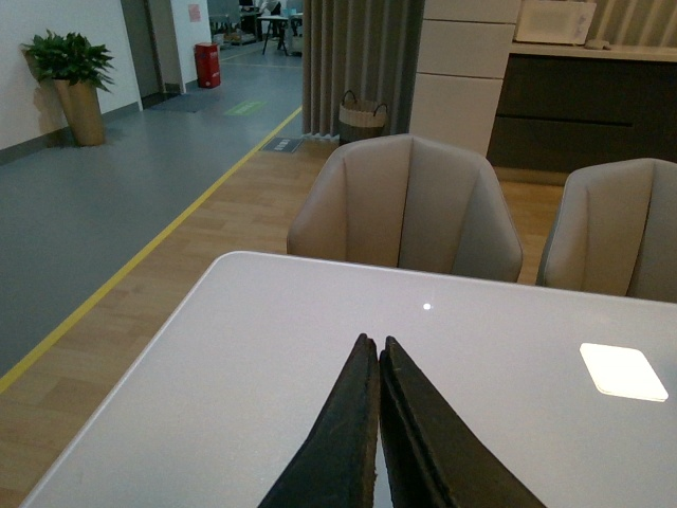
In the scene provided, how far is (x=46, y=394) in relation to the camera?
141.6cm

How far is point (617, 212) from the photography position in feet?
2.730

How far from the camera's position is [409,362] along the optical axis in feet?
0.283

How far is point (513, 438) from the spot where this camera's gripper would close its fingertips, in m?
0.470

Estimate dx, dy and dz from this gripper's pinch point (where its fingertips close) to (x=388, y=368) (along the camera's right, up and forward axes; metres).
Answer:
(0.001, 0.000, -0.017)

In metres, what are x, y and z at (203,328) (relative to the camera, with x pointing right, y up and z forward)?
(-0.203, -0.103, 0.636)

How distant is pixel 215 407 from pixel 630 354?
0.595 m

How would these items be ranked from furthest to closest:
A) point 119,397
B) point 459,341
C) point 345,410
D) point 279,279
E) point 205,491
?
point 279,279 > point 459,341 > point 119,397 > point 205,491 > point 345,410

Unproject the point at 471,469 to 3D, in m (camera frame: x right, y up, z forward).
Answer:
(0.020, -0.031, 0.062)

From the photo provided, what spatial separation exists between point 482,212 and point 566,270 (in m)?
0.199

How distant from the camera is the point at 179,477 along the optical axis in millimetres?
433

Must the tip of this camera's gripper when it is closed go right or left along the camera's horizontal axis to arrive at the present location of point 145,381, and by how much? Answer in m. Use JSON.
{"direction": "left", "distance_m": 0.258}

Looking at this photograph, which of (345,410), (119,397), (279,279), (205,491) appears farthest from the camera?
(279,279)

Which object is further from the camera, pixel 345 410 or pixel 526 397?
pixel 526 397

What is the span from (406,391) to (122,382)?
1.840 ft

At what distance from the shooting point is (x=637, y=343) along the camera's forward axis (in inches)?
25.19

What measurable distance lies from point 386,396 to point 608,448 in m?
0.535

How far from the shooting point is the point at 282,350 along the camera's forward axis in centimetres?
60.2

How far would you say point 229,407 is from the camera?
0.511 metres

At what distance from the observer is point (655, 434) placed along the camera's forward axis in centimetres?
49.8

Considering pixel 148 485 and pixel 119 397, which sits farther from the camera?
pixel 119 397

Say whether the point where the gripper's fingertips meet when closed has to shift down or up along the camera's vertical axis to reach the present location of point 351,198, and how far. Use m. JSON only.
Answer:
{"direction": "up", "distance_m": 0.147}

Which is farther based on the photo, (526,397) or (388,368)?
(526,397)

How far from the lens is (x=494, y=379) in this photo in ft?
1.862

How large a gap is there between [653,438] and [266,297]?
0.560 m

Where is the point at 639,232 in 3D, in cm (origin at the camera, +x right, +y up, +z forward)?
(60.8, 5.6, 84.4)

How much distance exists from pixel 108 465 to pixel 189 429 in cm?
8.6
